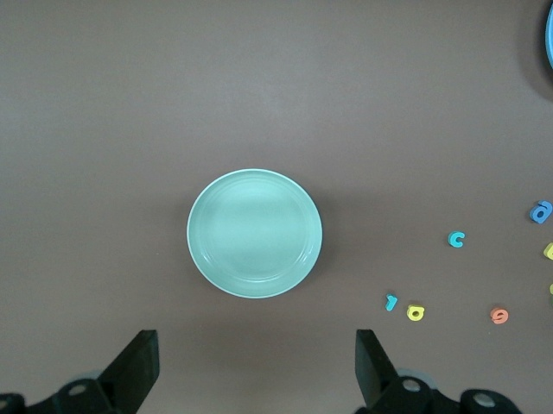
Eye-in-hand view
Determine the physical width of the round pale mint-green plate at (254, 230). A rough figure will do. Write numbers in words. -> Twenty centimetres
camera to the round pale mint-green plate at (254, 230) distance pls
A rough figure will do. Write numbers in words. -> Fifty-one centimetres
